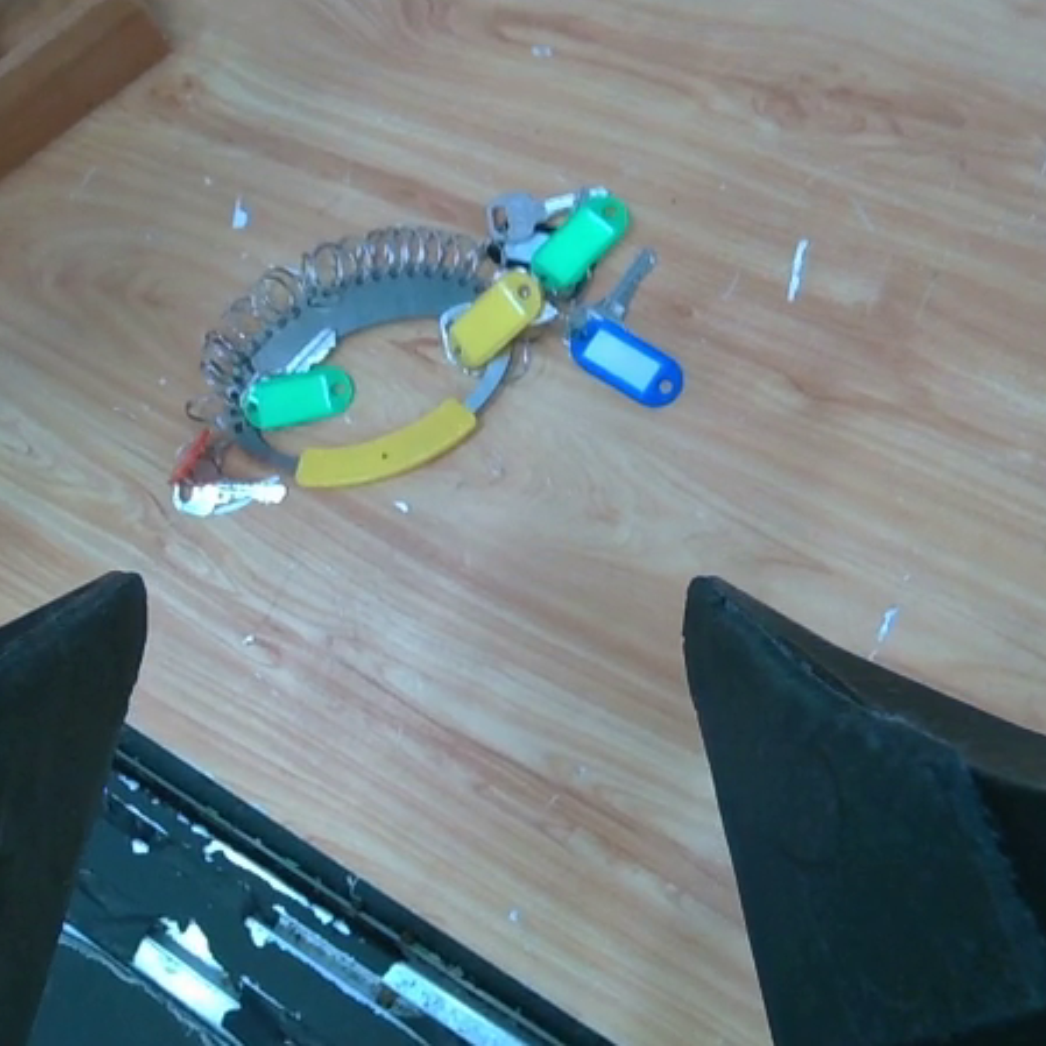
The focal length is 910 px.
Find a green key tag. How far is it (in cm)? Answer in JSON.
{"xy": [283, 399], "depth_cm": 39.6}
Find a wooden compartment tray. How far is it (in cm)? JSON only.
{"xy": [19, 66], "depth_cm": 42.7}
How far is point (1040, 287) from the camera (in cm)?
34.1
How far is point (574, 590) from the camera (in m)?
0.36
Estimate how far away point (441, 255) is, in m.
0.40
